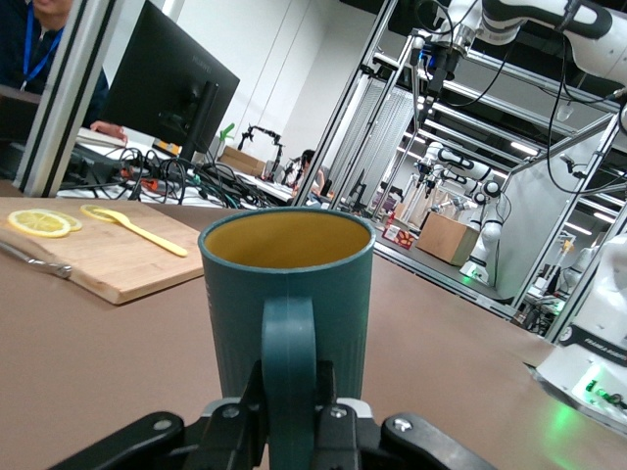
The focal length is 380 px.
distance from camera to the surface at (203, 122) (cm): 119.4
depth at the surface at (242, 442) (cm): 10.0
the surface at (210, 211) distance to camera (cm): 100.2
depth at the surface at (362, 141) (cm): 221.4
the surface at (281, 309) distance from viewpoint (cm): 12.3
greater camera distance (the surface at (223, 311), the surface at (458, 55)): surface at (458, 55)
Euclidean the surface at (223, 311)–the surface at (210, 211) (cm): 90.3
